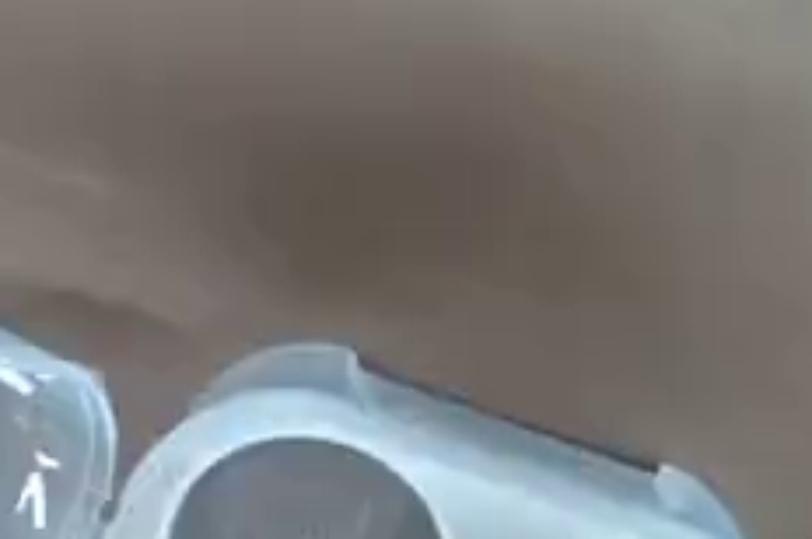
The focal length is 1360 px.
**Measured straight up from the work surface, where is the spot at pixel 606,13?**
It's 0cm up.

